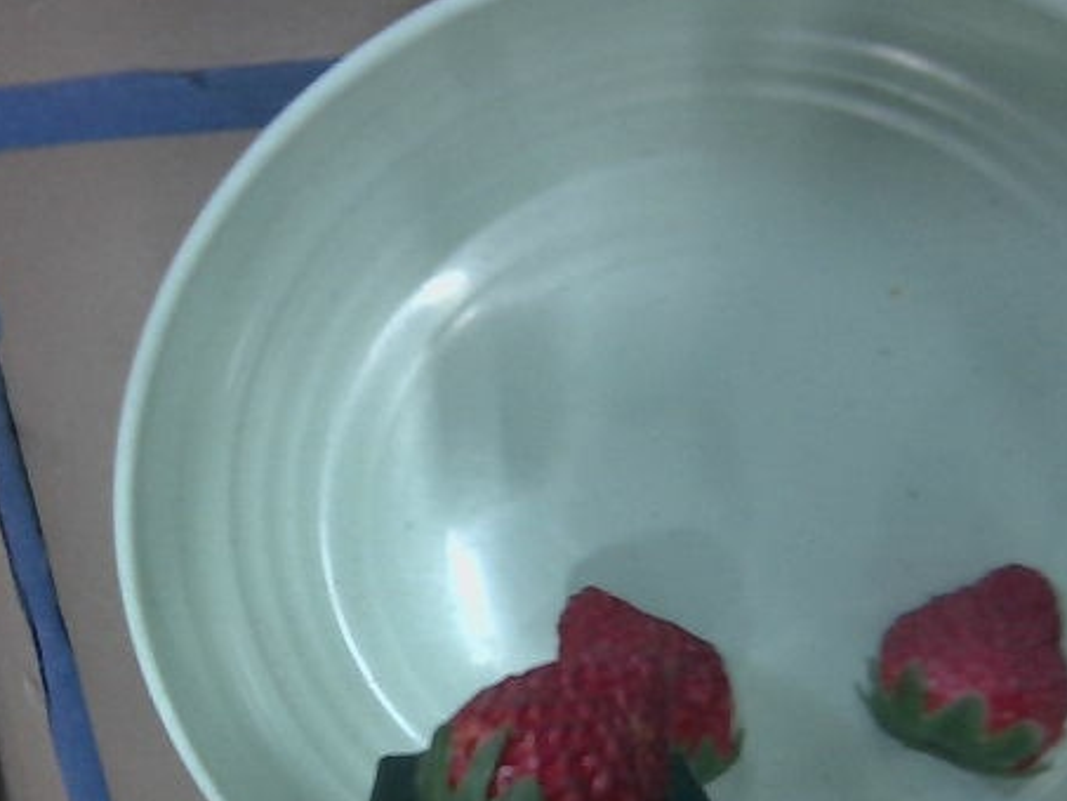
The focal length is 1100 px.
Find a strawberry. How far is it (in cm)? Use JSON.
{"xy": [969, 674], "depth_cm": 17.1}
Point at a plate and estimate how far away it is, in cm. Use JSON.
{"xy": [754, 312], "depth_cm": 17.8}
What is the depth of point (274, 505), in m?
0.198
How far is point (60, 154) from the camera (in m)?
0.186
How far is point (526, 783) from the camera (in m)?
0.131
